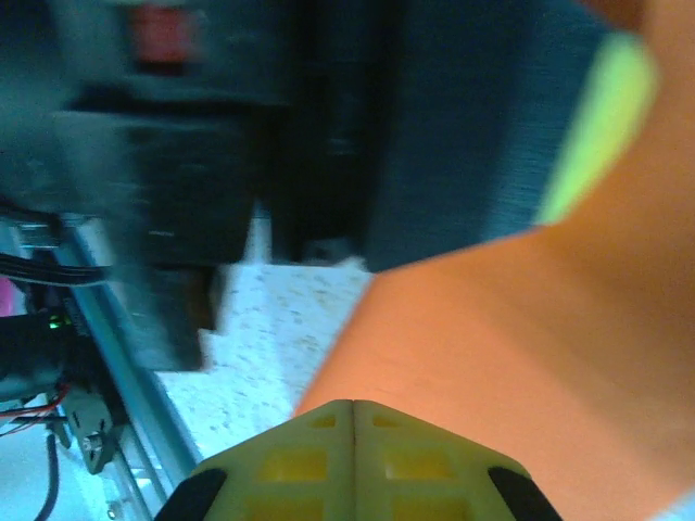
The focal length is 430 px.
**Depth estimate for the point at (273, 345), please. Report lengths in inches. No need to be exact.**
7

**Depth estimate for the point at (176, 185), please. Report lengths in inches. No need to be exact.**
2

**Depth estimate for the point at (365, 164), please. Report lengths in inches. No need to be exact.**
3

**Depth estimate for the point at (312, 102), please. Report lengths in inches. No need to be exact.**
3

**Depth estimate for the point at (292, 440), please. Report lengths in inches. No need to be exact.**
3

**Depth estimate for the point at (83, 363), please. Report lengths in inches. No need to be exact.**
12

